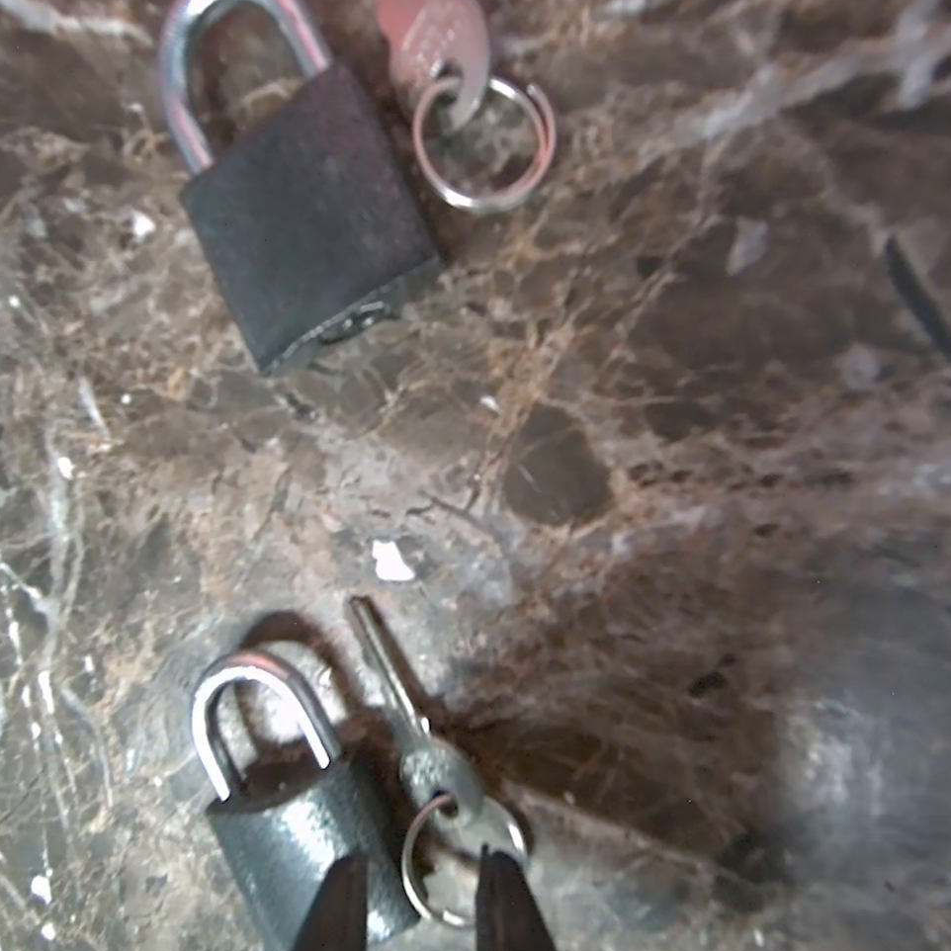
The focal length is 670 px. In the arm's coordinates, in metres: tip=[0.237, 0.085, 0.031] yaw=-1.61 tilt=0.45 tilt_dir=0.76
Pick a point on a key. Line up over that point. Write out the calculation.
Key: pixel (433, 22)
Spot straight below the gripper: (448, 805)
Error right in the image ~ 0.000 m
Error up in the image ~ 0.110 m
Image right, in the arm's axes = (cos(yaw), sin(yaw)) = (cos(-1.61), sin(-1.61)) = (-0.039, -0.999)
Image up, in the arm's axes = (-sin(yaw), cos(yaw)) = (0.999, -0.039)
Move = error right * image right + error up * image up = 0.000 * (-0.039, -0.999) + 0.110 * (0.999, -0.039) = (0.110, -0.004) m
Goal = tip + move = (0.237, 0.085) + (0.110, -0.004) = (0.347, 0.081) m
Distance to move = sqrt(0.110**2 + (-0.004)**2) = 0.110 m
Lined up to begin with (within 0.02 m)? 0.110 >= 0.02, so no
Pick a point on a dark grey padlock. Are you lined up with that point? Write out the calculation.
Dark grey padlock: pixel (307, 219)
Spot straight below the gripper: (448, 805)
Error right in the image ~ -0.016 m
Error up in the image ~ 0.087 m
Image right, in the arm's axes = (cos(yaw), sin(yaw)) = (cos(-1.61), sin(-1.61)) = (-0.039, -0.999)
Image up, in the arm's axes = (-sin(yaw), cos(yaw)) = (0.999, -0.039)
Move = error right * image right + error up * image up = -0.016 * (-0.039, -0.999) + 0.087 * (0.999, -0.039) = (0.088, 0.013) m
Goal = tip + move = (0.237, 0.085) + (0.088, 0.013) = (0.325, 0.098) m
Distance to move = sqrt(0.088**2 + 0.013**2) = 0.089 m
Lined up (within 0.02 m)? 0.089 >= 0.02, so no
